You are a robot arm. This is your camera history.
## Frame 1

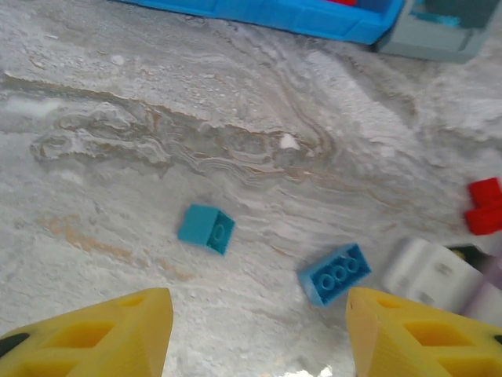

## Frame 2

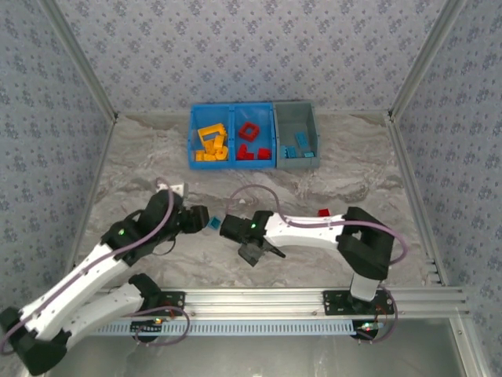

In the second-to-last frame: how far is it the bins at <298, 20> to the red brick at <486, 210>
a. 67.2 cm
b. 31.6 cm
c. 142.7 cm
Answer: b
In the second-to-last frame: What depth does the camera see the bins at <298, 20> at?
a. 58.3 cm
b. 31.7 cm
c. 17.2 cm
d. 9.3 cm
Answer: b
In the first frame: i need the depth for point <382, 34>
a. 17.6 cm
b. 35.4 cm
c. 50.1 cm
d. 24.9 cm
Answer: b
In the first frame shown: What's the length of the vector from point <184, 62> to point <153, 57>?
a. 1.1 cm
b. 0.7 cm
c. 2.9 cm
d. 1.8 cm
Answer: c
